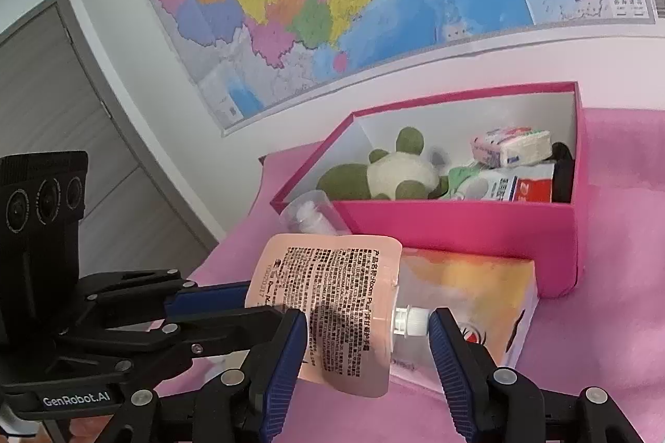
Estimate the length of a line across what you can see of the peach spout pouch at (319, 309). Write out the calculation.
Actual size ≈ 6.7 cm
Edge pixels: (313, 381), (327, 235)
Apparent size = √((327 - 313)² + (381 - 235)²) = 147 px
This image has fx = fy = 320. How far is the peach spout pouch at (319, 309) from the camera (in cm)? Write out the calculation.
Depth = focal length × actual size / apparent size = 320 × 6.7 / 147 = 14.6 cm
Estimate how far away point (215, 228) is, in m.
1.472
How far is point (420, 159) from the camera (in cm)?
29.6
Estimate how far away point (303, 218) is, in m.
0.237
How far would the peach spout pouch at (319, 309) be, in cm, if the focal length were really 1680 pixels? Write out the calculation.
Depth = focal length × actual size / apparent size = 1680 × 6.7 / 147 = 76.6 cm
